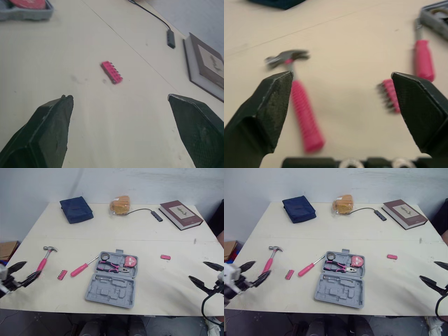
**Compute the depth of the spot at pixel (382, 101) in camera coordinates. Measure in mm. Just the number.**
178

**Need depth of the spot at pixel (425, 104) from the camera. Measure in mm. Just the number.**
64

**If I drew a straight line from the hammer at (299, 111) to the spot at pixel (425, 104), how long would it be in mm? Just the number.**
139

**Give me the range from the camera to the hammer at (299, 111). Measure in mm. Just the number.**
169

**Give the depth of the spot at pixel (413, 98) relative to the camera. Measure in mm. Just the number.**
73

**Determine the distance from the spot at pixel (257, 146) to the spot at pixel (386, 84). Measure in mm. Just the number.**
166

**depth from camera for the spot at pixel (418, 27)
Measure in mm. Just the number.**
266

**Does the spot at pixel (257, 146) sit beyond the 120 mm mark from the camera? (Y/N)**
N.

